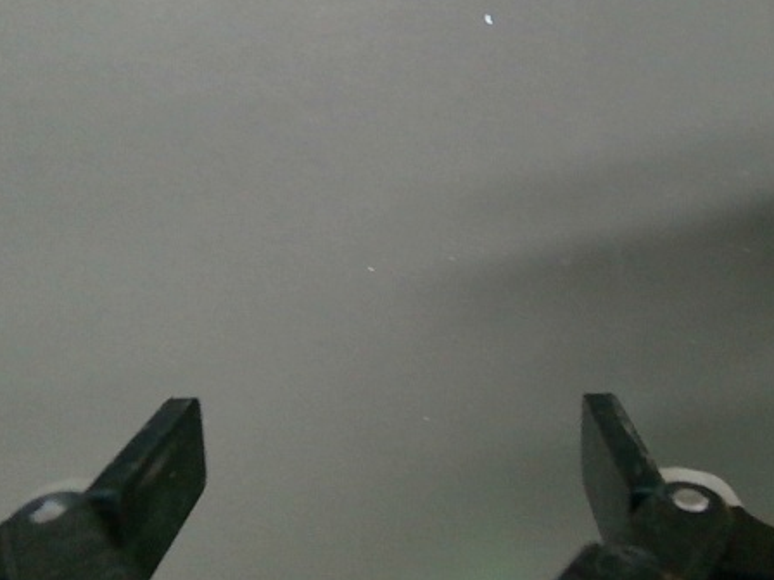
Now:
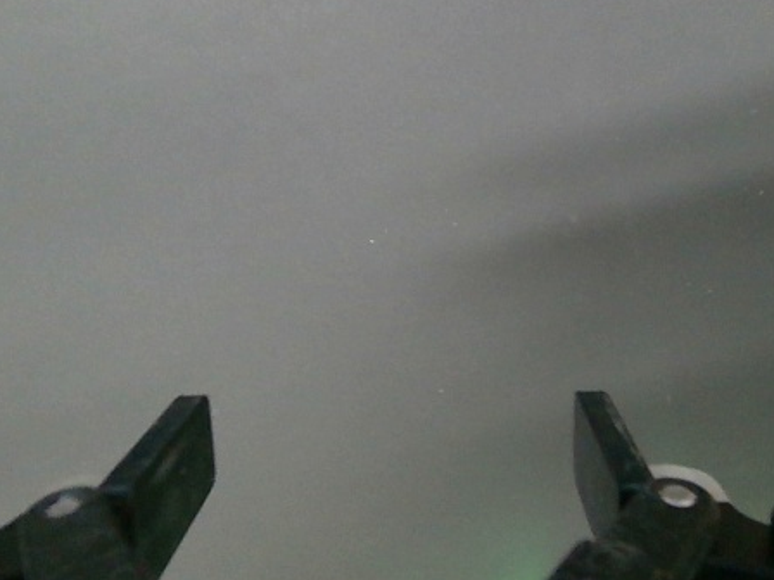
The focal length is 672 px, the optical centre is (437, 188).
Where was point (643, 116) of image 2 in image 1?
[638, 169]
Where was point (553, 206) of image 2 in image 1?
[547, 248]
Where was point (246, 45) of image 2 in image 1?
[267, 74]
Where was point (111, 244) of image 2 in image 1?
[122, 252]
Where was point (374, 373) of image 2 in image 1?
[363, 395]
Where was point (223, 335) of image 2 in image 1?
[221, 348]
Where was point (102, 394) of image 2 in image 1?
[100, 396]
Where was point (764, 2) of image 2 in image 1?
[760, 70]
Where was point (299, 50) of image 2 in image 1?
[317, 83]
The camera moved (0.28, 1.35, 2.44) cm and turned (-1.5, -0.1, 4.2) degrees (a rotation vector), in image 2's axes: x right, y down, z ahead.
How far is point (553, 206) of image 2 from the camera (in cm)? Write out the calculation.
Same point in image 1: (547, 248)
Lens distortion: small
With the camera's turn undone = (547, 248) rotated by (1.5, 0.1, -4.2) degrees = (551, 222)
Parallax in y = 222 − 206 = 16 px
Pixels from centre = 222 − 188 = 34 px
Depth = (focal length × move down − pixels from centre × move ahead) / parallax = (672 × 1.35 − 34 × 2.44) / 16 = (907.2 − 82.96) / 16 = 824.24 / 16 = 51.5 cm
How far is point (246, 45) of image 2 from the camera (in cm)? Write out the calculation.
Same point in image 1: (267, 74)
Lens distortion: small
With the camera's turn undone = (267, 74) rotated by (1.5, 0.1, -4.2) degrees = (259, 69)
Parallax in y = 69 − 45 = 24 px
Pixels from centre = 69 − 188 = -119 px
Depth = (focal length × move down − pixels from centre × move ahead) / parallax = (672 × 1.35 − (-119) × 2.44) / 24 = (907.2 − (-290.36)) / 24 = 1197.56 / 24 = 49.9 cm
